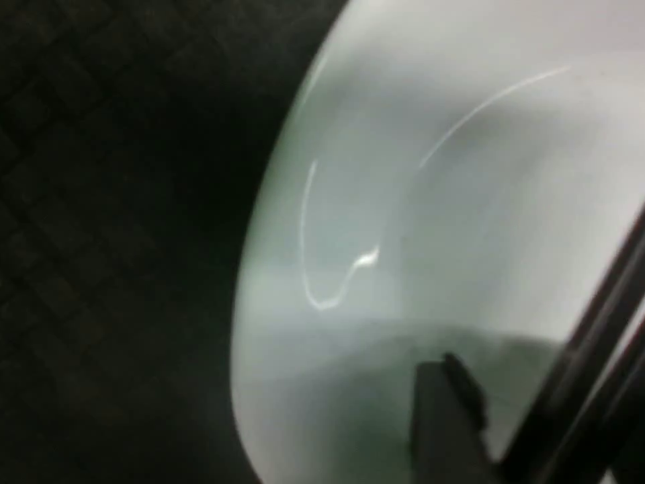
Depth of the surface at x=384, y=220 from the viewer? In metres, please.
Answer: ~0.131m
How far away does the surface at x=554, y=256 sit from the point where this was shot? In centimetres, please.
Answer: ~13.3cm
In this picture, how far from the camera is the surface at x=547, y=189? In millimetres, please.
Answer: ~129mm
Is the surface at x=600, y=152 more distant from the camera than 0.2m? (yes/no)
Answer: no
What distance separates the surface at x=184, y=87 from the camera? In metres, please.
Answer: ~0.118m
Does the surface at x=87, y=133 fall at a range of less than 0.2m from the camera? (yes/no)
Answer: yes
